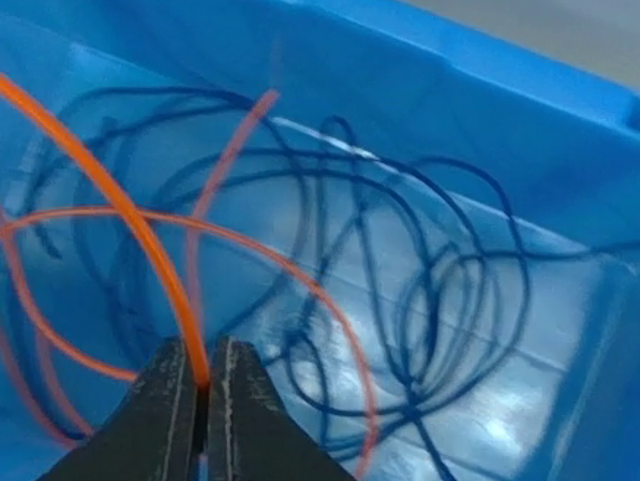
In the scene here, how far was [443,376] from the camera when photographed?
321mm

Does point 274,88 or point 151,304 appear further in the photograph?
point 151,304

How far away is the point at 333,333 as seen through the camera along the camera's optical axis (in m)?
0.318

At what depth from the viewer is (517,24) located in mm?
333

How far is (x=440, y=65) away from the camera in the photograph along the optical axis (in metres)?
0.220

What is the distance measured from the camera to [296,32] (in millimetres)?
234

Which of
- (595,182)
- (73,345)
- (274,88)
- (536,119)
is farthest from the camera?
(73,345)

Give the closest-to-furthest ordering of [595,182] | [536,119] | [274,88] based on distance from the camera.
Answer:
[536,119] → [595,182] → [274,88]

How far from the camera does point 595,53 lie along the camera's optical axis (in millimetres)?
334

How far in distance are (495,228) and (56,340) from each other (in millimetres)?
152

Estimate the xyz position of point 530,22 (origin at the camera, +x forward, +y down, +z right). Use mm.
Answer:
(327, -72, 69)

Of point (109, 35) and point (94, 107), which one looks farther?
point (94, 107)

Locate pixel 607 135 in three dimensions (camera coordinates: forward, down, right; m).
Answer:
(0.222, -0.023, 0.064)

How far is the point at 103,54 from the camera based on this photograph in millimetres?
319

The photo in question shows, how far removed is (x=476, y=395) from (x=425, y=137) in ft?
0.310

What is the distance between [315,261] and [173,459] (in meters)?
0.225

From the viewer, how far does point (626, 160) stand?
23.5cm

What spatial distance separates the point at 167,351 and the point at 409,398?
0.188 metres

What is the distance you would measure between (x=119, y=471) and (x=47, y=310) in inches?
9.08

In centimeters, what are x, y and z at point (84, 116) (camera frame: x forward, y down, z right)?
(31.7, -4.2, -8.1)

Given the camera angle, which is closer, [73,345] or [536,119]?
[536,119]

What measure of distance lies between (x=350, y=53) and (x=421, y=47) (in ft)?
0.080

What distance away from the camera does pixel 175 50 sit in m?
0.286
